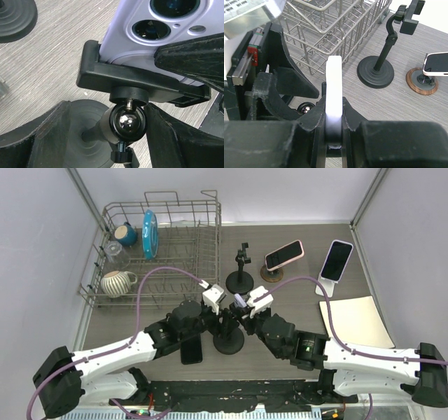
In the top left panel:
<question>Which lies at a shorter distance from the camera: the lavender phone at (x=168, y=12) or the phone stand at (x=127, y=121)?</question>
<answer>The lavender phone</answer>
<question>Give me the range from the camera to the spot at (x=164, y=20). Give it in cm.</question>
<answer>Approximately 7.3 centimeters</answer>
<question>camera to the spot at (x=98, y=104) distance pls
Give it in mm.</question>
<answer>Approximately 288 millimeters</answer>
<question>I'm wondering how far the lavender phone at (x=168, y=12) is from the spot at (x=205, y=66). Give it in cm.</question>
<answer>Approximately 3.1 centimeters</answer>
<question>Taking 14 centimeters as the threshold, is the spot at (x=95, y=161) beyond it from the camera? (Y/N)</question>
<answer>Y</answer>
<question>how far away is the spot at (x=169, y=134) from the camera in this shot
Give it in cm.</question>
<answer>Approximately 9.0 centimeters</answer>
